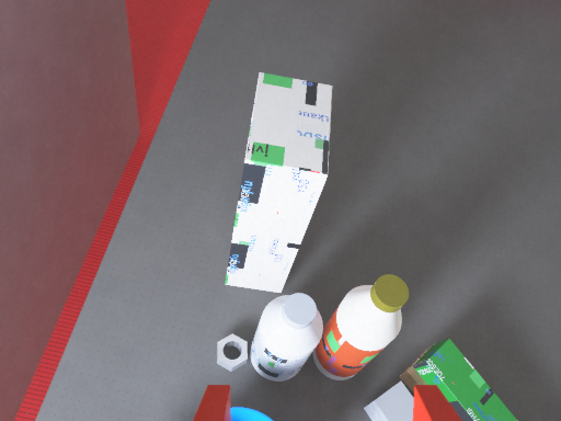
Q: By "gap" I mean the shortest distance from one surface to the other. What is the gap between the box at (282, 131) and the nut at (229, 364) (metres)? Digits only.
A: 0.064
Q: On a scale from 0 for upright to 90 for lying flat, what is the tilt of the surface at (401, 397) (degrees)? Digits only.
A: 90
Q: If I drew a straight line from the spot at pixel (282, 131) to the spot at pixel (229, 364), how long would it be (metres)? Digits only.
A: 0.263
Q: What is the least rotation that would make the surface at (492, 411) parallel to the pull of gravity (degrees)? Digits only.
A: 81
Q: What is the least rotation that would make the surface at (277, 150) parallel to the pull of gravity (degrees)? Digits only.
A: 90
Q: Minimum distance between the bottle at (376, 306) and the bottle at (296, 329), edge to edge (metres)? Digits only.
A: 0.010
